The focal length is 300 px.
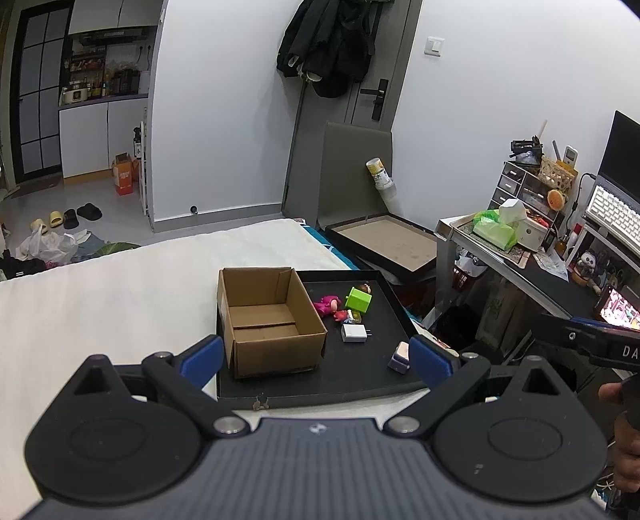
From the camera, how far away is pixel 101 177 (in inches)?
82.41

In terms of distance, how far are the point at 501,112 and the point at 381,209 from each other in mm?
678

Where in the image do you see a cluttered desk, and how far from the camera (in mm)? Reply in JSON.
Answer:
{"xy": [531, 255], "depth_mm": 615}

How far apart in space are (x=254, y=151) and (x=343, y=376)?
5.298 ft

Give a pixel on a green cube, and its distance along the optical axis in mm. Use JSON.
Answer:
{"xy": [358, 298], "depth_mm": 658}

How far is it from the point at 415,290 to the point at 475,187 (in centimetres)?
45.9

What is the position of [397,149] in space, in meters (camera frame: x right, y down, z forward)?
(0.368, -0.541, 1.242)

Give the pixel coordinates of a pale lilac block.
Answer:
(400,358)

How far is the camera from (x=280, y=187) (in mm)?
2040

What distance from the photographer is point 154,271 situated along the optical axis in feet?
2.235

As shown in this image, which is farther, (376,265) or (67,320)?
(376,265)

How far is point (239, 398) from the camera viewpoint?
424 millimetres

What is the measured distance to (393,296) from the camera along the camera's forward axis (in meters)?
0.724

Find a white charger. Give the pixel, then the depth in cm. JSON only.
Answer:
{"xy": [353, 332], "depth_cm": 60.3}

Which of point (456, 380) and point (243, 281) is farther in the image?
point (243, 281)

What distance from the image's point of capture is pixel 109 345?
47.4 cm

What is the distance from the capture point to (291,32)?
4.241ft

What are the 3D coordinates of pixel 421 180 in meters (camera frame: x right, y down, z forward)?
(0.449, -0.379, 1.182)

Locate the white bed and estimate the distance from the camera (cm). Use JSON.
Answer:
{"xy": [100, 312], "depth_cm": 53.4}

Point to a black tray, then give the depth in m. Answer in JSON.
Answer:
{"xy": [351, 375], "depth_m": 0.534}

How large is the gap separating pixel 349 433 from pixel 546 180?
0.907m

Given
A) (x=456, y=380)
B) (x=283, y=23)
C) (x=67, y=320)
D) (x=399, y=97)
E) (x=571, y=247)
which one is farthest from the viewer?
(x=283, y=23)

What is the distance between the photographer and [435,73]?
97.4cm
